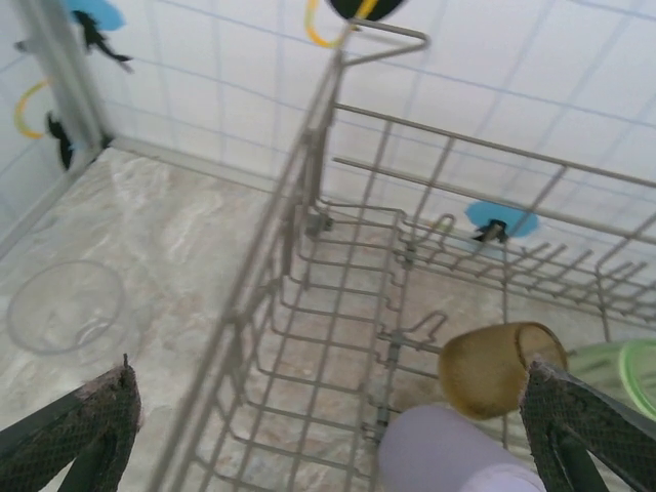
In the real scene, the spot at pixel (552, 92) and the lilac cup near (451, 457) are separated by 0.334m, point to point.
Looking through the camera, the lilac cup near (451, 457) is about 0.235m away.
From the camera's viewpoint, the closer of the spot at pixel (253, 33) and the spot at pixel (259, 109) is the spot at pixel (253, 33).
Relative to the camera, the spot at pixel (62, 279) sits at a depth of 0.416m.
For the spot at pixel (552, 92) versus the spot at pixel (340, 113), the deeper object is the spot at pixel (340, 113).
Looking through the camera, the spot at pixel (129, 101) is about 0.530m away.
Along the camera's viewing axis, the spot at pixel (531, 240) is 0.520m out.
